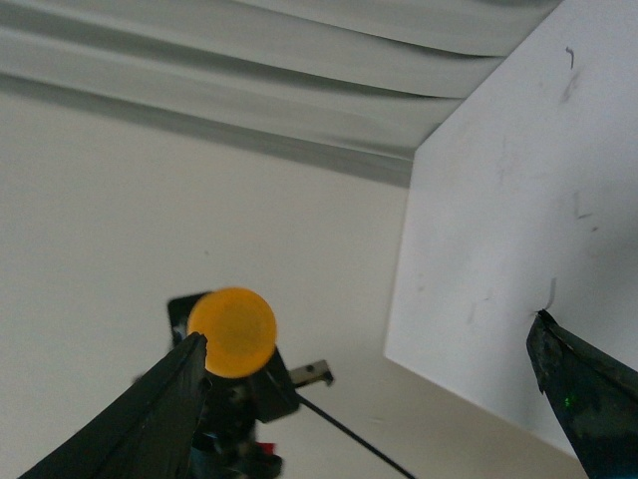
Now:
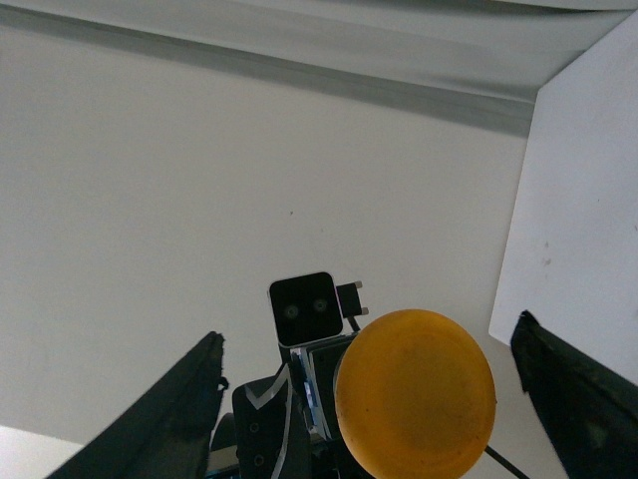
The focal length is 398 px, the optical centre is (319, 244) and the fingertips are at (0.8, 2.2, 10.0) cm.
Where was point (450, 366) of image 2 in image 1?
[249, 314]
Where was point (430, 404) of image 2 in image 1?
[237, 332]
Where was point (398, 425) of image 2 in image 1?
[220, 342]
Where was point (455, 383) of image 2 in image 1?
[252, 322]
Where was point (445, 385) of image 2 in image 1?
[246, 323]
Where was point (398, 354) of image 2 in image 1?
[221, 307]
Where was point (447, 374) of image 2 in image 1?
[247, 318]
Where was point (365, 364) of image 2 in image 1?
[203, 312]
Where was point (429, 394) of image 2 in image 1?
[236, 327]
